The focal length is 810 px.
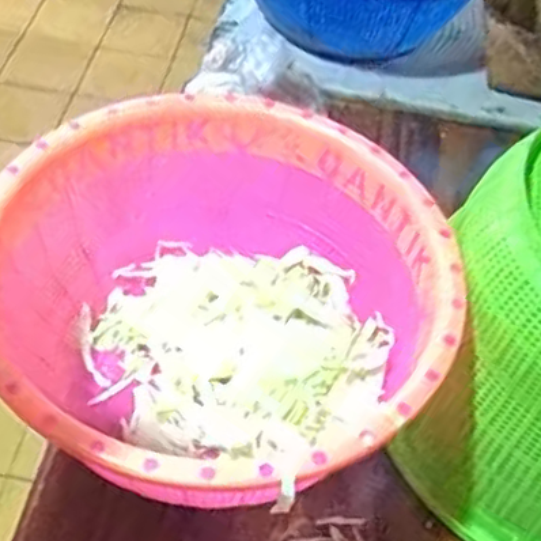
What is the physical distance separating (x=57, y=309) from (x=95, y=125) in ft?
0.462

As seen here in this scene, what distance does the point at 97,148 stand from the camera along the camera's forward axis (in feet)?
2.003

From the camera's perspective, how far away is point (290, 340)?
2.062ft

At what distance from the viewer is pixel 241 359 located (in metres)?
0.628

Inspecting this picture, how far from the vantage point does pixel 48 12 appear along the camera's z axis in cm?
219.1

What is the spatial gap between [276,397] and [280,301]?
3.43 inches

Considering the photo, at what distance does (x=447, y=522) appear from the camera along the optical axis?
576 mm

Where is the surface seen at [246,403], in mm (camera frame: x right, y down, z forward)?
(-18, 100, 610)

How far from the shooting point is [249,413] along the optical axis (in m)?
0.604

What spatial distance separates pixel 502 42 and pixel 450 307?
16.66 inches

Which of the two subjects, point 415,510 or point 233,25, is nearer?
point 415,510

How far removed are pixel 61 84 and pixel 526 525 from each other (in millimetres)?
1675

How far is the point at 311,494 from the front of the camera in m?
0.587

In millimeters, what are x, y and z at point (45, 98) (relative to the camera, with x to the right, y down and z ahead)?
(-519, -397, 1901)

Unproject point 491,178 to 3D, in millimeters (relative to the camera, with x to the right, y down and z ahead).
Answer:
(152, -63, 561)

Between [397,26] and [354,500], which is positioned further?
[397,26]

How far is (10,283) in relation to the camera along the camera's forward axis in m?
0.580

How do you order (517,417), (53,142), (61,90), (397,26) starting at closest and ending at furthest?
(517,417)
(53,142)
(397,26)
(61,90)

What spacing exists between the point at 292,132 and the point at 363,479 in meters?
0.266

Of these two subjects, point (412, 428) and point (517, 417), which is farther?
point (412, 428)

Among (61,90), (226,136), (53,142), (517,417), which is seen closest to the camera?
(517,417)

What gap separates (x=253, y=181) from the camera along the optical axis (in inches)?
26.04

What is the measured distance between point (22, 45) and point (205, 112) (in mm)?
1631
